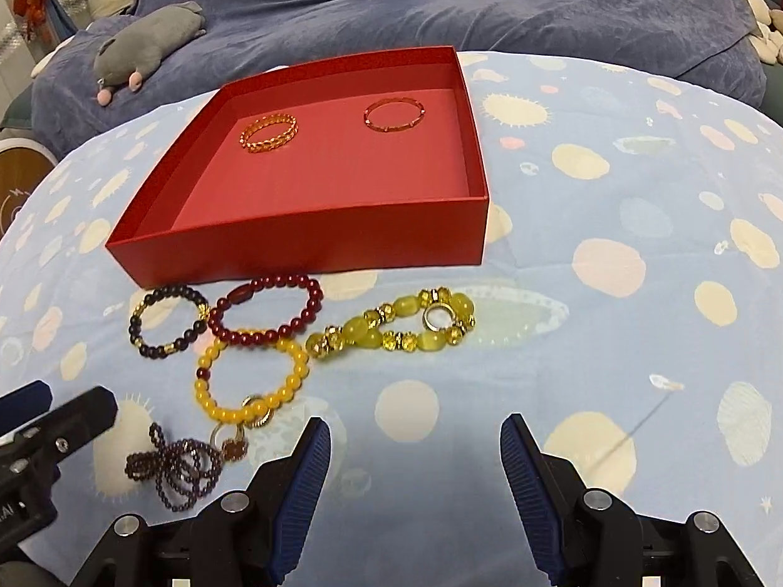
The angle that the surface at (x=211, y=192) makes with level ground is 2 deg.
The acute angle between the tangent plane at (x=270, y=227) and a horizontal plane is 89 deg.
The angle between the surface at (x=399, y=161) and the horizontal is 0 deg.
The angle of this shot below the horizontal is 53 deg.
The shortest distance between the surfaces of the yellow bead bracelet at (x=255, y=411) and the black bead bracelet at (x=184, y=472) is 1.3 cm.
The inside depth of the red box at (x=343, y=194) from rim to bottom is 4.8 cm.
